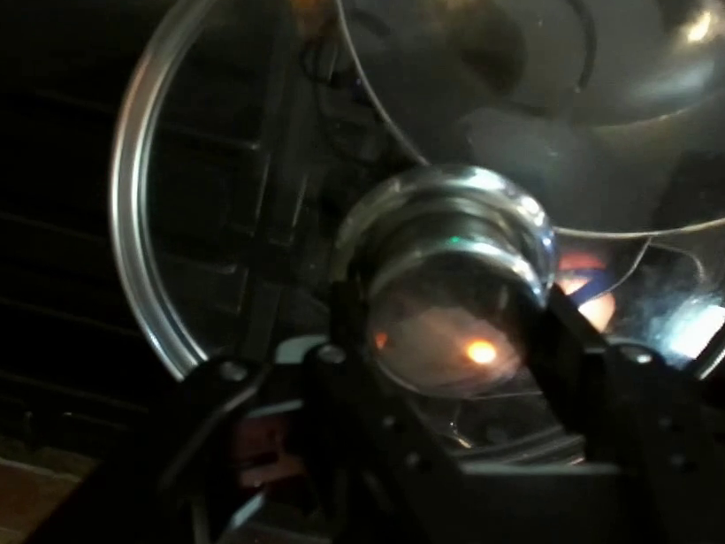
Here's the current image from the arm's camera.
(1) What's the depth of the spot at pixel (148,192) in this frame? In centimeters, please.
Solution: 18.8 centimetres
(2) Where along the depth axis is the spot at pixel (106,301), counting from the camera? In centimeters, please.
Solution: 36.3 centimetres
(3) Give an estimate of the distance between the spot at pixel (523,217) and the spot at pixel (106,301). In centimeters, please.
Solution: 27.5 centimetres
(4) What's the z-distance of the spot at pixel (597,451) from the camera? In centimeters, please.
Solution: 12.4 centimetres
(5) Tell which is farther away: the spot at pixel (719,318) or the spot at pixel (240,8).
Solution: The spot at pixel (719,318)
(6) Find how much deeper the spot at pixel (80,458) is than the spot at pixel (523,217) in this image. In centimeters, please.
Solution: 30.1 centimetres
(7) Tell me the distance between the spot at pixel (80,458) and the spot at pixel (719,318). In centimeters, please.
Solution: 42.6 centimetres
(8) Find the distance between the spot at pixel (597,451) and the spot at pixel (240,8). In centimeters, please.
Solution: 13.3 centimetres
